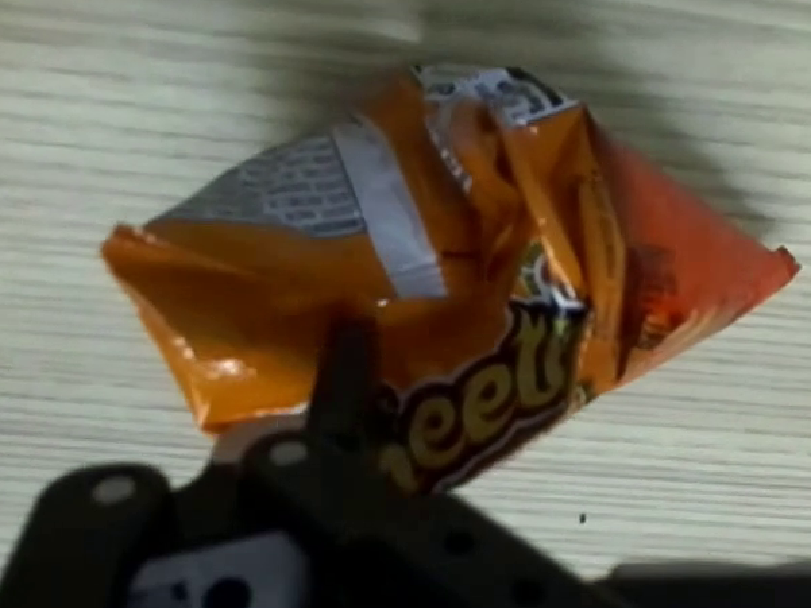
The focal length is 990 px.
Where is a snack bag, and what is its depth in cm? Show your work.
Location: (466, 221)
Endpoints: (193, 409), (637, 155)
Apparent size = √((637 − 193)² + (409 − 155)²) = 512 px
Real size ≈ 8.3 cm
Depth = focal length × real size ÷ apparent size = 990 × 8.3 ÷ 512 = 16.0 cm
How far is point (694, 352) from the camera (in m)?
0.226
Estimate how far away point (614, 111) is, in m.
0.198
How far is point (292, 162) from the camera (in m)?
0.156
